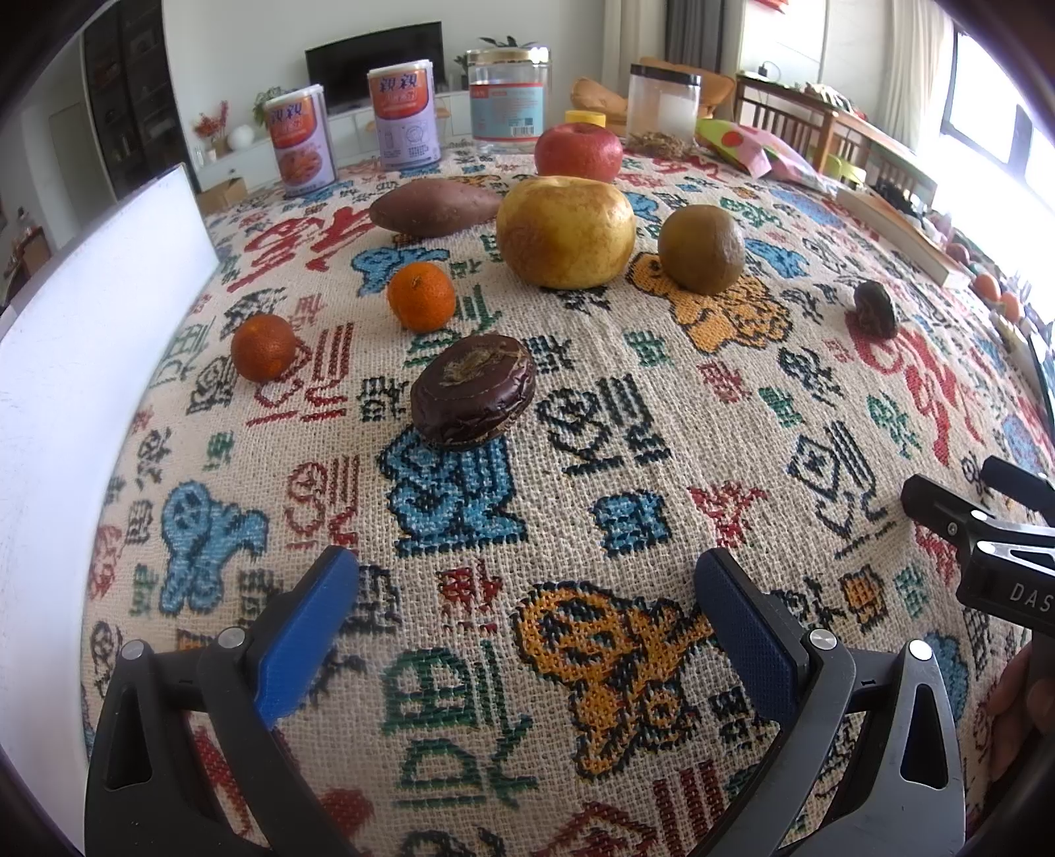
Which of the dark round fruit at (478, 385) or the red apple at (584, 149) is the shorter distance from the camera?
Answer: The dark round fruit
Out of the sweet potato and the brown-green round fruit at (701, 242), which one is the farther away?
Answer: The sweet potato
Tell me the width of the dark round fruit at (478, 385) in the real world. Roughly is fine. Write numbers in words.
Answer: Forty-two millimetres
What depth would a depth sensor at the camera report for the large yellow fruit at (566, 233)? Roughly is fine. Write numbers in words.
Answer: One hundred fifty-four millimetres
